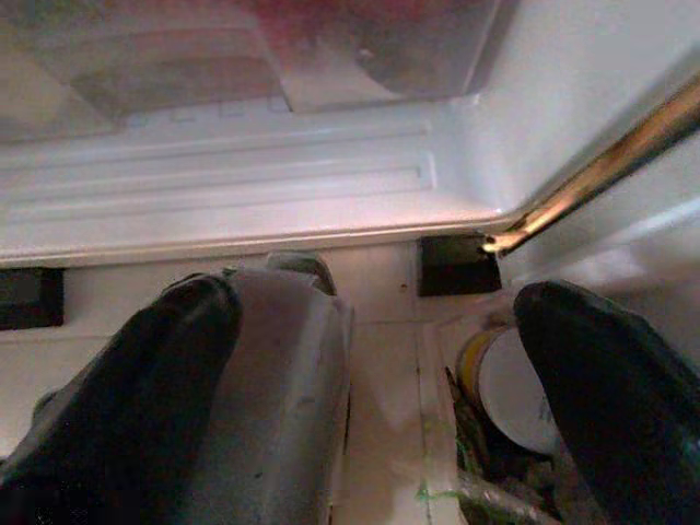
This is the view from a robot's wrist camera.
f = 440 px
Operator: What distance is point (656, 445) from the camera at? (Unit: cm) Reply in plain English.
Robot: The estimated depth of point (656, 445) from the camera is 6.2 cm.
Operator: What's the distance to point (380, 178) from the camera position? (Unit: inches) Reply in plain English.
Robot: From the viewpoint of this photo, point (380, 178) is 16.8 in away.
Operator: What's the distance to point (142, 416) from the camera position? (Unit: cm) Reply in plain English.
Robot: From the lens, point (142, 416) is about 6.3 cm away.
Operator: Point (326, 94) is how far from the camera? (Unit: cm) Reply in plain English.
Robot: Point (326, 94) has a depth from the camera of 40.3 cm.
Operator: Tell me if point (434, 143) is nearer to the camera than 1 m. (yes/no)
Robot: Yes.
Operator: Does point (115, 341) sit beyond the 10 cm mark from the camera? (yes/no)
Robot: No.
